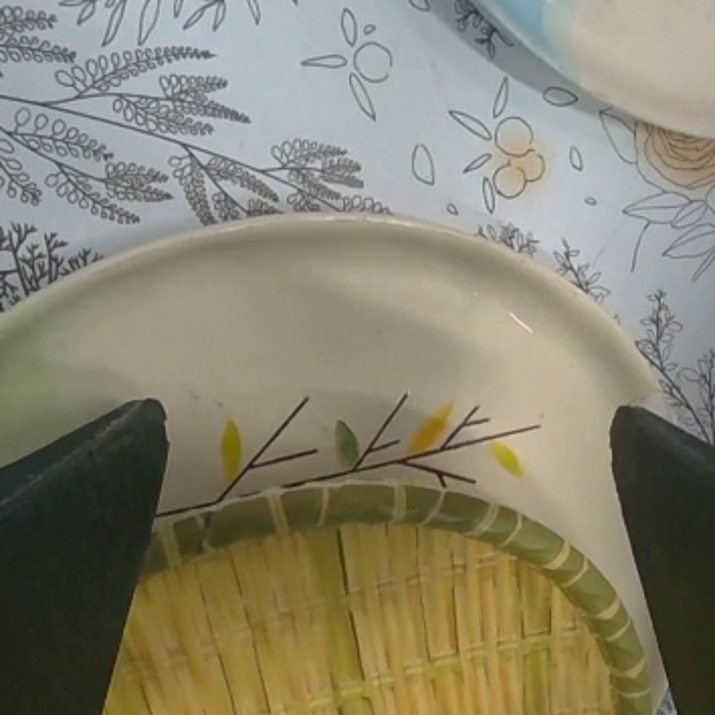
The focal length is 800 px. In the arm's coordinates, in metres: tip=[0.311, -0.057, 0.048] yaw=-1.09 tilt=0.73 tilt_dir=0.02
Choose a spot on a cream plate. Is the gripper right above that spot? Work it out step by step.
Cream plate: at (303, 362)
Where the gripper would land: (345, 385)
Error right in the image ≈ -0.008 m
Error up in the image ≈ 0.006 m
Image right, in the arm's axes = (cos(yaw), sin(yaw)) = (cos(-1.09), sin(-1.09)) = (0.462, -0.887)
Image up, in the arm's axes = (-sin(yaw), cos(yaw)) = (0.887, 0.462)
Move = error right · image right + error up · image up = -0.008 · (0.462, -0.887) + 0.006 · (0.887, 0.462) = (0.002, 0.010) m
New position = tip + move = (0.311, -0.057) + (0.002, 0.010) = (0.313, -0.047) m
Length of the move = √(0.002² + 0.010²) = 0.010 m
Lined up (within 0.02 m)? 0.010 < 0.02, so yes
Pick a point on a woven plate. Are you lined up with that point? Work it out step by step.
Woven plate: at (358, 643)
Where the gripper would land: (345, 385)
Error right in the image ≈ 0.000 m
Error up in the image ≈ -0.055 m
Image right, in the arm's axes = (cos(yaw), sin(yaw)) = (cos(-1.09), sin(-1.09)) = (0.462, -0.887)
Image up, in the arm's axes = (-sin(yaw), cos(yaw)) = (0.887, 0.462)
Move = error right · image right + error up · image up = 0.000 · (0.462, -0.887) + (-0.055) · (0.887, 0.462) = (-0.049, -0.025) m
New position = tip + move = (0.311, -0.057) + (-0.049, -0.025) = (0.262, -0.082) m
Length of the move = √((-0.049)² + (-0.025)²) = 0.055 m
Lined up (within 0.02 m)? 0.055 ≥ 0.02, so no
